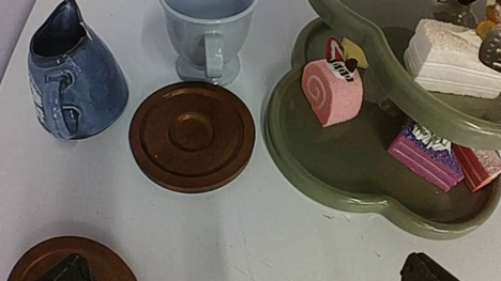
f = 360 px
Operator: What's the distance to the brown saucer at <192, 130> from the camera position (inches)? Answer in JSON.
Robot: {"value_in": 12.4}
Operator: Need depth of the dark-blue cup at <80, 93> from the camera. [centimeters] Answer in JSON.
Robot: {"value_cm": 27.3}
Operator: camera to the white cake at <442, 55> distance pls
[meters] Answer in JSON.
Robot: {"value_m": 0.182}
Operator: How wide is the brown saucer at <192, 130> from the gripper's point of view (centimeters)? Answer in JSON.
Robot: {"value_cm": 10.7}
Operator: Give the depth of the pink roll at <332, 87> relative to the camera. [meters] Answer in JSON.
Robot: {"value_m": 0.311}
